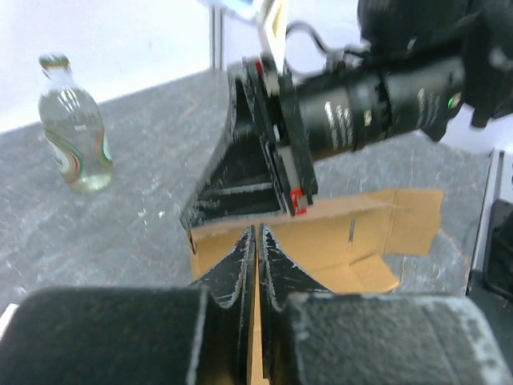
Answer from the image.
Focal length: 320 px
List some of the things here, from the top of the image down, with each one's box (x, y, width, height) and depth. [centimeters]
- clear glass bottle: [38, 55, 75, 137]; 35.8 cm
- open cardboard box: [188, 189, 254, 195]; 34.1 cm

